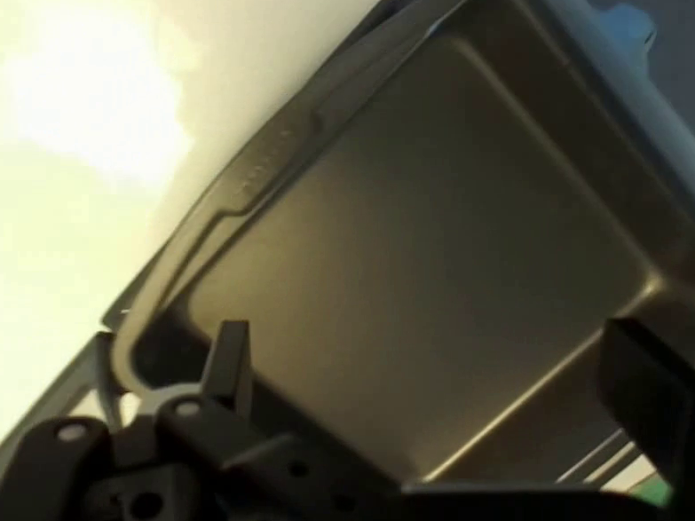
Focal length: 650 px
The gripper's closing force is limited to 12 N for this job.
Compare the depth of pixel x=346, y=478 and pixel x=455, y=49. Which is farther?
Pixel x=455, y=49
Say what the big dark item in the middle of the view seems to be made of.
Dark coated metal
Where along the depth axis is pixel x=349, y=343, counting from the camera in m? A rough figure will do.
0.35 m
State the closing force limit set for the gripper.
12 N
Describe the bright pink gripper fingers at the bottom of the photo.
The gripper fingers at the bottom are black, not pink.
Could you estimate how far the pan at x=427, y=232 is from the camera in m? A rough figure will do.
0.34 m
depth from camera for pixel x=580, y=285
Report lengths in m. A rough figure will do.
0.37 m
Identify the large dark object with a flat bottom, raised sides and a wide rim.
It looks like a rectangular baking pan.
